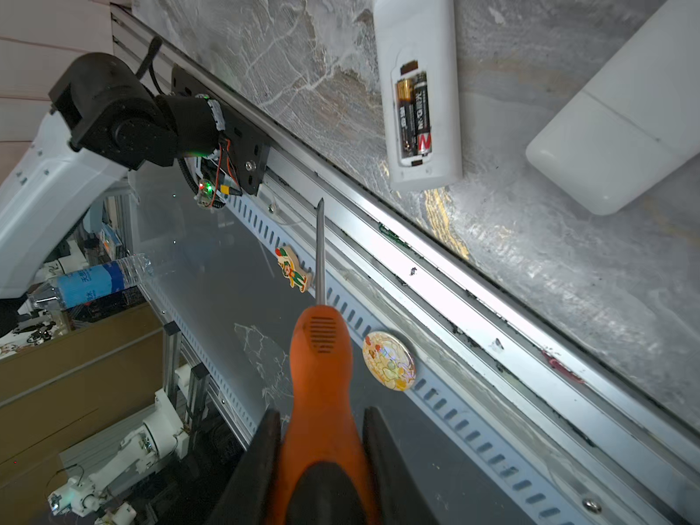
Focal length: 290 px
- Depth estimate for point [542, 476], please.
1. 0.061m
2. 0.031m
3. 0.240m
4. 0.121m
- 3
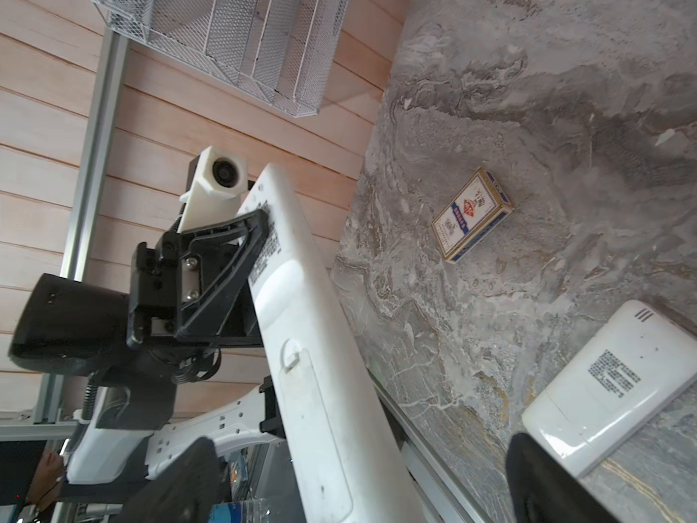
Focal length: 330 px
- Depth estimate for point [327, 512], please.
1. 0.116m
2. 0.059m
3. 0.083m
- 1
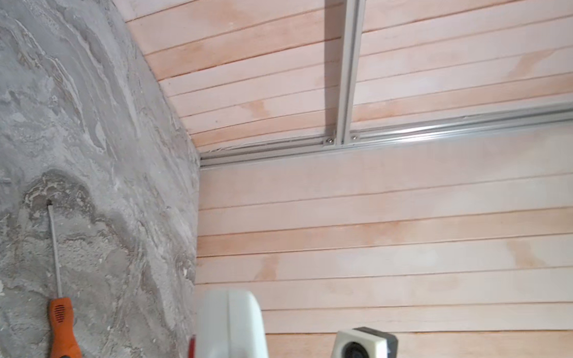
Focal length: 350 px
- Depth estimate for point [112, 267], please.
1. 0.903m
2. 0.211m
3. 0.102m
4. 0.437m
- 4
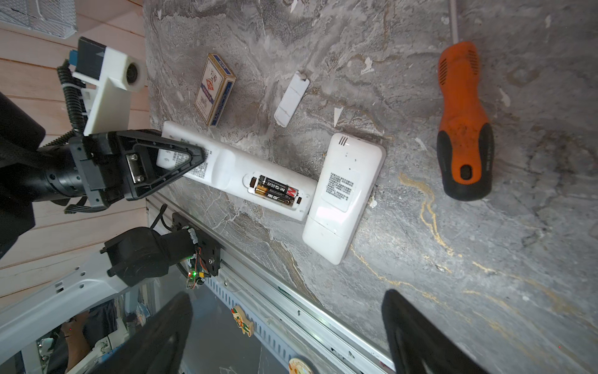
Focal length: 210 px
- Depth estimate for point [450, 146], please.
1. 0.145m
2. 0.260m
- 1
